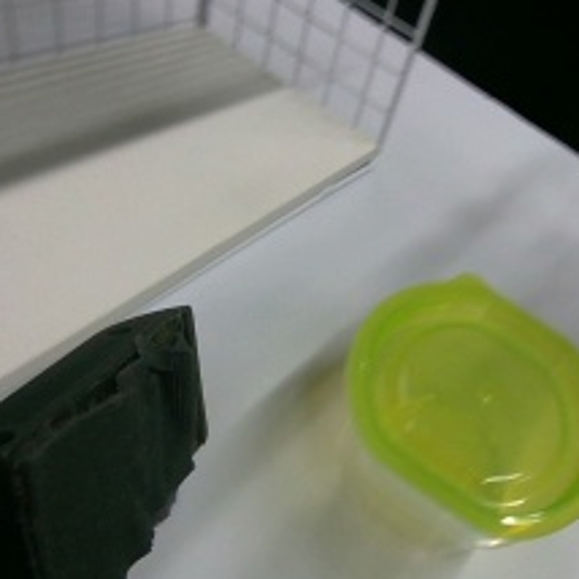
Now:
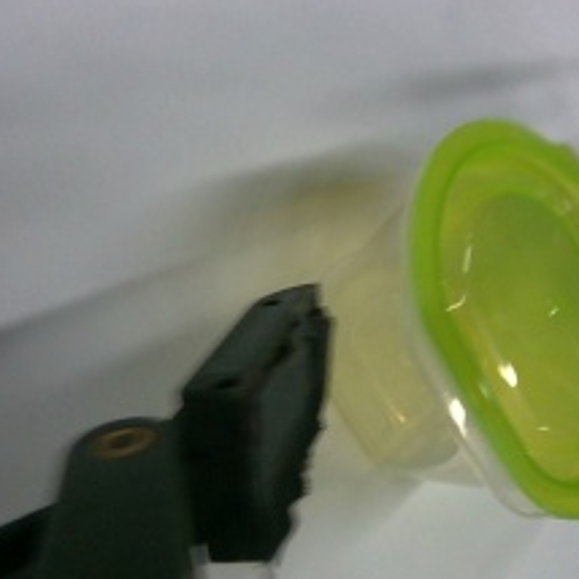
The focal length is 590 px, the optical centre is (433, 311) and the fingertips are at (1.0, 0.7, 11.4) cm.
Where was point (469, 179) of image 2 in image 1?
[392, 339]
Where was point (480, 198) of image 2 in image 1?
[403, 345]
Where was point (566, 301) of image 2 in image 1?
[497, 385]
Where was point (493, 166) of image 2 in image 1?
[409, 318]
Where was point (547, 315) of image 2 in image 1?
[482, 404]
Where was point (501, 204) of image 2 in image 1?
[422, 339]
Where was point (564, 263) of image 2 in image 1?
[489, 356]
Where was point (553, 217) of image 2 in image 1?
[470, 327]
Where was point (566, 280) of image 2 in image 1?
[494, 367]
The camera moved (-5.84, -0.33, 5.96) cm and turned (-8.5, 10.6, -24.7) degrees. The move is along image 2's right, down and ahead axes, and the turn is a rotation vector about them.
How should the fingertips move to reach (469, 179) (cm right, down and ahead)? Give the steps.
Match in image 1: (392, 339)
Lens distortion: small
Corrected for the turn = (392, 339) rotated by (8.5, -10.6, 24.7) degrees = (293, 209)
Parallax in x = 293 - 469 = -176 px
Pixels from centre = 293 - 433 = -140 px
Depth = (focal length * move right - pixels from centre * move ahead) / parallax = (590 * (-5.84) - (-140) * 5.96) / (-176) = (-3445.6 - (-834.4)) / (-176) = -2611.2 / (-176) = 14.8 cm
Right of the camera = (x - centre x) * depth / focal length = (469 - 433) * 14.8 / 590 = 0.9 cm
Down from the camera = (y - centre y) * depth / focal length = (179 - 311) * 14.8 / 590 = -3.3 cm
Offset = (right, down, depth) - fingertips = (0.9, -3.3, 14.8) - (1.0, 0.7, 11.4) = (-0.1, -4.0, 3.4) cm
Is that point where the fingertips would close? no
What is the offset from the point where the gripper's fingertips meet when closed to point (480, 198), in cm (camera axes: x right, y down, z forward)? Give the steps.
Match in image 1: (403, 345)
Lens distortion: small
Corrected for the turn = (403, 345) rotated by (8.5, -10.6, 24.7) degrees = (301, 219)
Parallax in x = 301 - 480 = -179 px
Pixels from centre = 301 - 433 = -132 px
Depth = (focal length * move right - pixels from centre * move ahead) / parallax = (590 * (-5.84) - (-132) * 5.96) / (-179) = (-3445.6 - (-786.72)) / (-179) = -2658.88 / (-179) = 14.9 cm
Right of the camera = (x - centre x) * depth / focal length = (480 - 433) * 14.9 / 590 = 1.2 cm
Down from the camera = (y - centre y) * depth / focal length = (198 - 311) * 14.9 / 590 = -2.9 cm
Offset = (right, down, depth) - fingertips = (1.2, -2.9, 14.9) - (1.0, 0.7, 11.4) = (0.2, -3.6, 3.5) cm
Is that point where the fingertips would close? no
